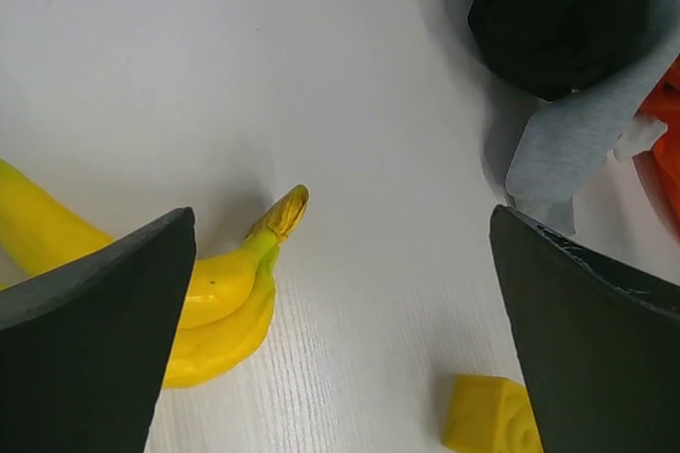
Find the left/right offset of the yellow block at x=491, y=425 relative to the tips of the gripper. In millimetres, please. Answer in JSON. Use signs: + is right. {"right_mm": 103}
